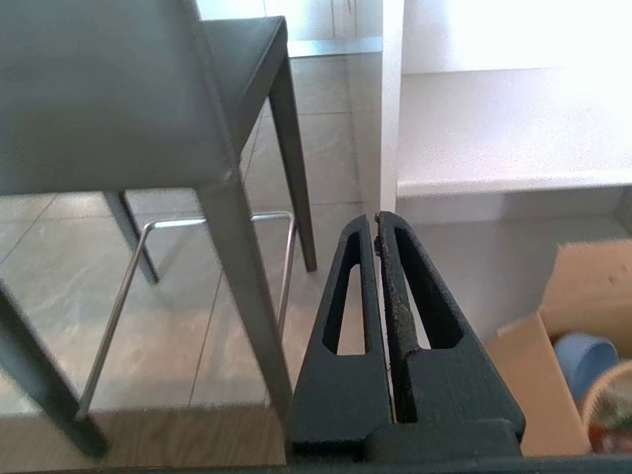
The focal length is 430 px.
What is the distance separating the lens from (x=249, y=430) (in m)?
0.754

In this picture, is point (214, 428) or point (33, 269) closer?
point (214, 428)

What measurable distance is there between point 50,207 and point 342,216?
895 mm

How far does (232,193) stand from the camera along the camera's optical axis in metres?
0.400

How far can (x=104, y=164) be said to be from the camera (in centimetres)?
37.0

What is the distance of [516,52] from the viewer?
0.693 meters

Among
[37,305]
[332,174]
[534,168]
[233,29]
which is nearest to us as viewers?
[534,168]

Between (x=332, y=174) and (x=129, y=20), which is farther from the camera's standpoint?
(x=332, y=174)

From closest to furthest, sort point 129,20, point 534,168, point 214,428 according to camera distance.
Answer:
point 129,20 → point 534,168 → point 214,428

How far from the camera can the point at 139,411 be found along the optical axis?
31.65 inches

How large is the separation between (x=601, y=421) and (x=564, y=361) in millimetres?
92

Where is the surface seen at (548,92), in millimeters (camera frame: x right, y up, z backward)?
(354, 220, -621)

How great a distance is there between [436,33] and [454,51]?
0.144 feet

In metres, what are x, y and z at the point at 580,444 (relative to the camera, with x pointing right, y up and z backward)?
(0.309, -0.243, -0.472)

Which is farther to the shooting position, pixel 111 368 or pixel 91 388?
pixel 111 368

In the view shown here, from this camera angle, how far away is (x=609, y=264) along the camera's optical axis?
55.5cm

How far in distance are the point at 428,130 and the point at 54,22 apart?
0.422 m

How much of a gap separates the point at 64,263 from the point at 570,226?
1232 millimetres

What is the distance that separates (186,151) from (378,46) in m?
0.203

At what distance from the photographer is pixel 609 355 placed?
1.987ft

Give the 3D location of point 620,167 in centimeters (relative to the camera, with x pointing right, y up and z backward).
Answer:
(35.0, 8.0, -46.3)

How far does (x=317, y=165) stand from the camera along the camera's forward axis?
4.547ft

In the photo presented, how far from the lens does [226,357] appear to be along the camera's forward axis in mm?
871
